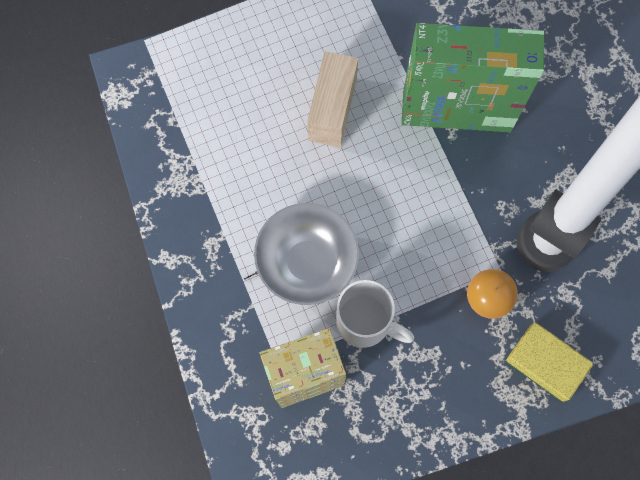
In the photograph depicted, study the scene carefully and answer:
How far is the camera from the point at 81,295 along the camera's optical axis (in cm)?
199.4

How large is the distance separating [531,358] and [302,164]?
1.399ft

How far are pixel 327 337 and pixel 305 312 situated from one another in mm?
175

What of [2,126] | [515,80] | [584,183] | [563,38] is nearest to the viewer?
[584,183]

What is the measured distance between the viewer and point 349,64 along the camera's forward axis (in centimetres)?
132.6

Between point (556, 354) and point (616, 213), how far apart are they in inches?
9.33

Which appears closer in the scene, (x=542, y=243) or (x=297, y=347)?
(x=297, y=347)

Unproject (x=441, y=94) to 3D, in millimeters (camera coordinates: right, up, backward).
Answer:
(164, 196, -1265)

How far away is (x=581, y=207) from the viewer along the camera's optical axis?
1141mm

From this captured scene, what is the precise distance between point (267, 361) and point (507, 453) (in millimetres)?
930

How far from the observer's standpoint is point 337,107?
131.1 cm

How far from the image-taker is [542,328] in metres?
1.28

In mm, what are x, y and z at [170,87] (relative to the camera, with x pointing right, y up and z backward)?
(-224, 229, -1405)

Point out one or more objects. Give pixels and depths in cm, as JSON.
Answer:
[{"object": "mug", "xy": [368, 315], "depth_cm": 131.5}, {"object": "box", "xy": [470, 76], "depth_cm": 120.2}]

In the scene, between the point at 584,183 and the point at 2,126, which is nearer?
the point at 584,183

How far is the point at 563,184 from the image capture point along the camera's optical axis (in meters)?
1.36

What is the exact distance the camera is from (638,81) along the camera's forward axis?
140.1 centimetres

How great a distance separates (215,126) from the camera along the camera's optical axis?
1.39m
